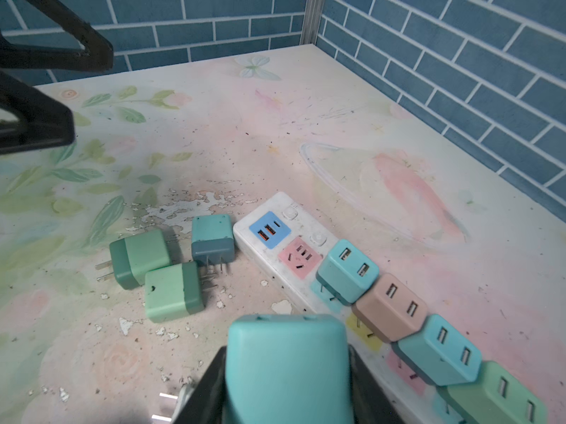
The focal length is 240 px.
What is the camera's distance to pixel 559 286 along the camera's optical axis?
31.2cm

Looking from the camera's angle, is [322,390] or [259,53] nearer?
[322,390]

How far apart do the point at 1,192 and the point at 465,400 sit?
0.485 meters

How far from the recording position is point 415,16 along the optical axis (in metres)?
0.491

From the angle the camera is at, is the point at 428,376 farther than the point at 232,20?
No

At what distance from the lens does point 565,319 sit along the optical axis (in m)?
0.284

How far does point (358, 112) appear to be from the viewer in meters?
0.497

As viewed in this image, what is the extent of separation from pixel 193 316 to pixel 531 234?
491 millimetres

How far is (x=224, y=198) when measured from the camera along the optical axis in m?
0.314

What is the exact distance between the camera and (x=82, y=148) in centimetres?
32.7

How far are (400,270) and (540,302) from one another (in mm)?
183

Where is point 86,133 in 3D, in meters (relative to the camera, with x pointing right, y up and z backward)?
(-0.281, 0.104, -0.345)

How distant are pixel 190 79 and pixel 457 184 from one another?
1.704ft

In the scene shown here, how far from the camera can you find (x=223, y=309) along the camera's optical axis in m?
0.231

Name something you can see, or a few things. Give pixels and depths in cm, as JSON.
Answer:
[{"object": "teal plug", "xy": [287, 366], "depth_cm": 7.2}]

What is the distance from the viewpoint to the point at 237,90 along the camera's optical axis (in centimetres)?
47.8

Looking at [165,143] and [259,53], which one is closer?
[165,143]

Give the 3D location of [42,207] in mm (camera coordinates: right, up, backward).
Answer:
(-269, 4, -268)
